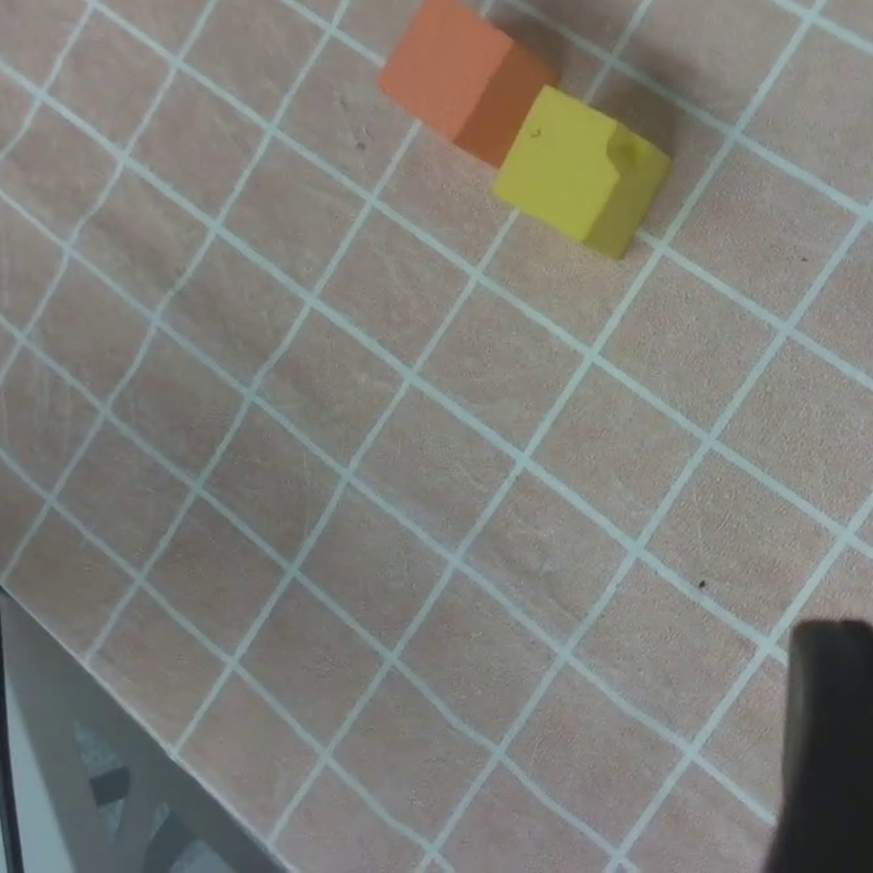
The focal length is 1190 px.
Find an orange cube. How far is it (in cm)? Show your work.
Position in the image: (465, 77)
Opposite edges: (403, 35), (523, 119)
Apparent size = √((523 − 403)² + (119 − 35)²) = 146 px
True size ≈ 4.6 cm
Depth = focal length × true size ÷ apparent size = 1190 × 4.6 ÷ 146 = 37.5 cm
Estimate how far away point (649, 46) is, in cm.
37.9
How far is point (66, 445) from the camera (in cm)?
45.7
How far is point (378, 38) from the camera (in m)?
0.415
